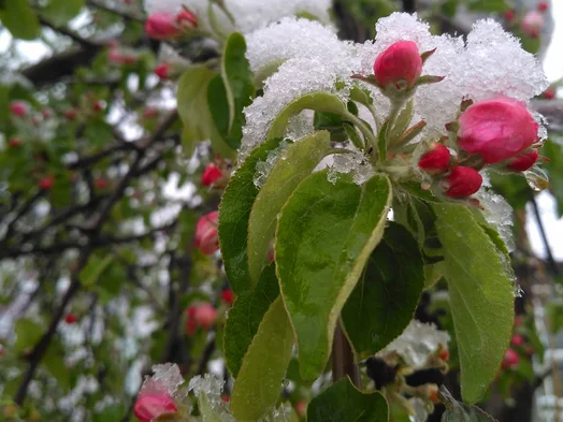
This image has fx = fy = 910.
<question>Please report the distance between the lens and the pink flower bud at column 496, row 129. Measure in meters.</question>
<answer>~0.202 m</answer>
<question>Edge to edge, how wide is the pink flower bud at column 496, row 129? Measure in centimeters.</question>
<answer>~1.4 cm</answer>
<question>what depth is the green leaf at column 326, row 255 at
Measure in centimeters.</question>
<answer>~19.3 cm</answer>
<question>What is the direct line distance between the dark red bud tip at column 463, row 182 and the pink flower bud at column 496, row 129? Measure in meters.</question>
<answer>~0.014 m</answer>
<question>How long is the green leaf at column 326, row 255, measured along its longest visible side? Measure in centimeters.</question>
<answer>~4.4 cm</answer>
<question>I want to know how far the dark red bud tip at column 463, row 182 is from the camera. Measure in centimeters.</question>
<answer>~20.3 cm</answer>
